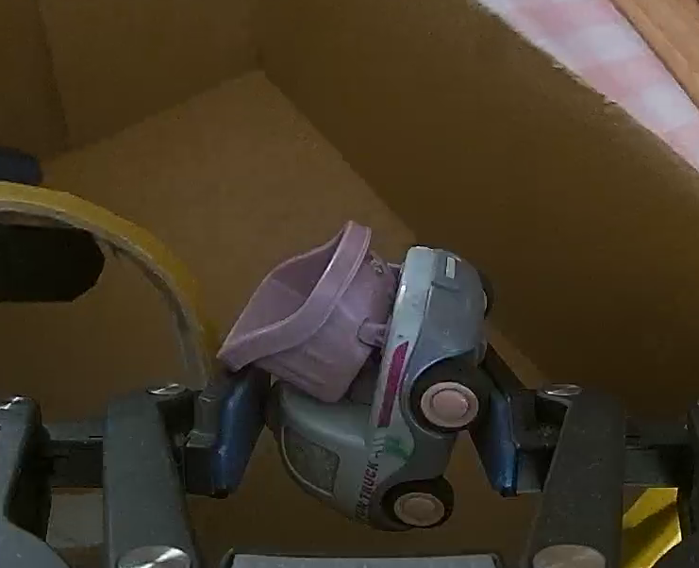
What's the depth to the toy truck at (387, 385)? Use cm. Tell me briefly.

The range from the camera to the toy truck at (387, 385) is 11.4 cm.

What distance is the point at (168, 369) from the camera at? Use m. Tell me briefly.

The distance from the camera to the point at (168, 369) is 0.234 m.

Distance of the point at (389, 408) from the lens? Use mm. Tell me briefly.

The distance from the camera to the point at (389, 408) is 115 mm.

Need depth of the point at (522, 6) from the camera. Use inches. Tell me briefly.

The distance from the camera to the point at (522, 6) is 14.0 in.

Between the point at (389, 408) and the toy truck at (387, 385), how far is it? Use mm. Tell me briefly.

The estimated distance from the point at (389, 408) to the toy truck at (387, 385) is 4 mm.

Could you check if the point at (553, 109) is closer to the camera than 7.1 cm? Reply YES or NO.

NO

